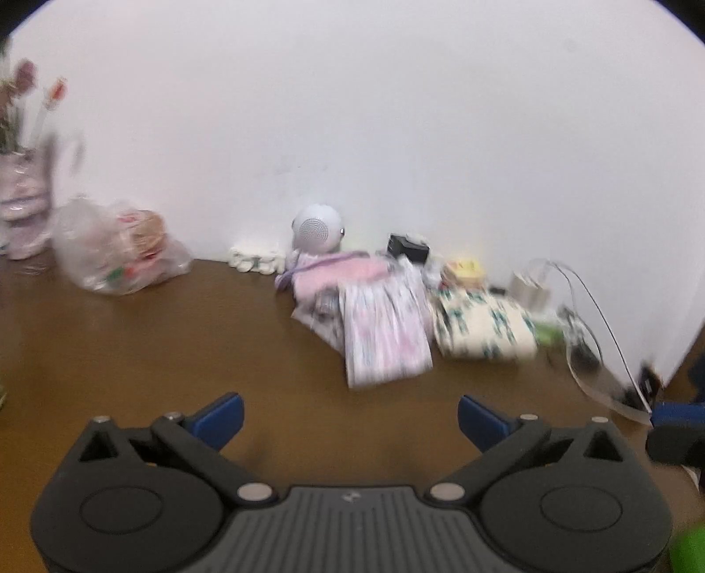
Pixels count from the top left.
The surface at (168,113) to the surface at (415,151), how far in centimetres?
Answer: 43.6
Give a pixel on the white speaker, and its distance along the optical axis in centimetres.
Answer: (317,229), 49.2 cm
